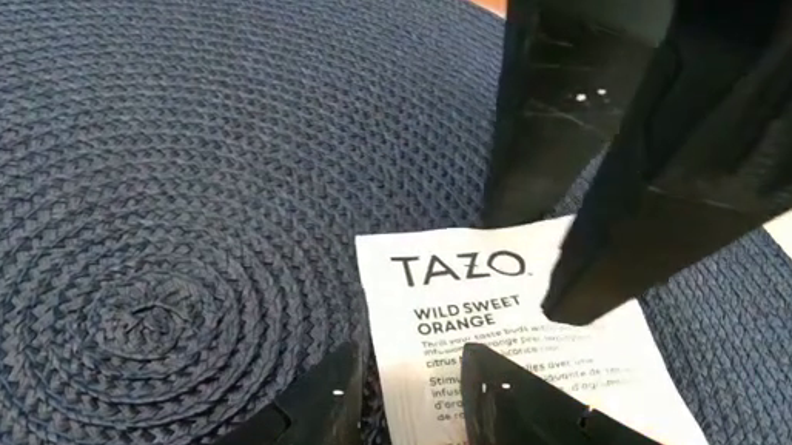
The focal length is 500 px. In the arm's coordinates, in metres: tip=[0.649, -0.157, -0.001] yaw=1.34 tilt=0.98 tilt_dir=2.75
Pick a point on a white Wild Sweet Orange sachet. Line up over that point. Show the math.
White Wild Sweet Orange sachet: at (472, 307)
Spot straight below the gripper: (397, 369)
Offset right in the picture ≈ 0.019 m
Offset up in the picture ≈ 0.018 m
Picture right, in the arm's axes = (cos(yaw), sin(yaw)) = (cos(1.34), sin(1.34)) = (0.229, 0.973)
Picture up, in the arm's axes = (-sin(yaw), cos(yaw)) = (-0.973, 0.229)
Move = offset right × picture right + offset up × picture up = 0.019 × (0.229, 0.973) + 0.018 × (-0.973, 0.229) = (-0.013, 0.023) m
Target = tip + move = (0.649, -0.157) + (-0.013, 0.023) = (0.636, -0.134) m
Length of the move = √((-0.013)² + 0.023²) = 0.026 m
Already lined up (within 0.02 m)? 0.026 ≥ 0.02, so no
